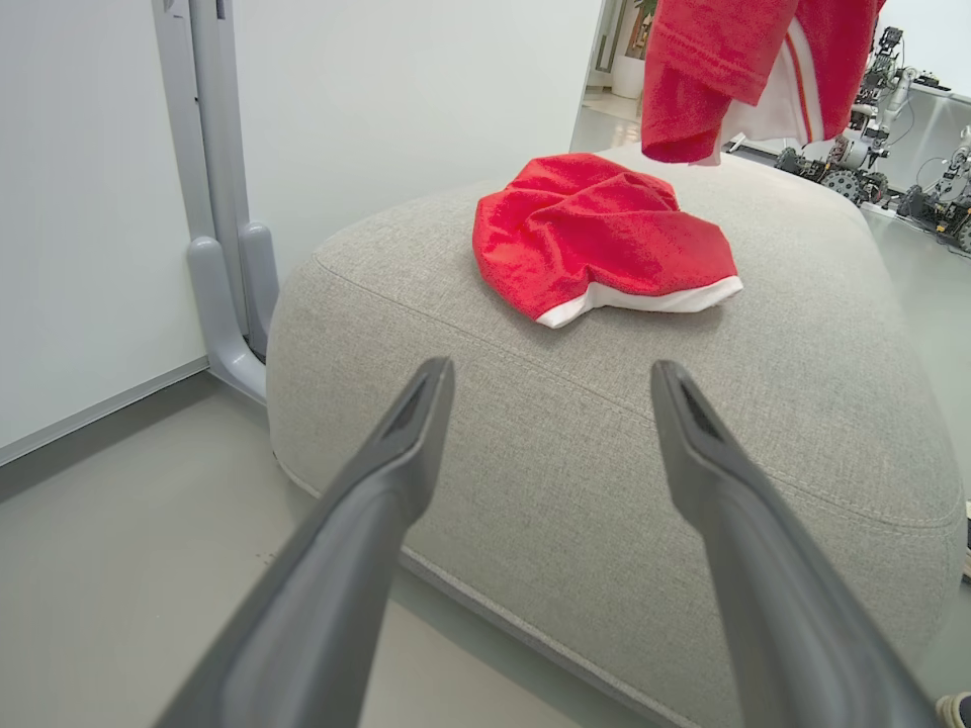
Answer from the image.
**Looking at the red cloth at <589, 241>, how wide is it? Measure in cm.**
My estimate is 17.2 cm.

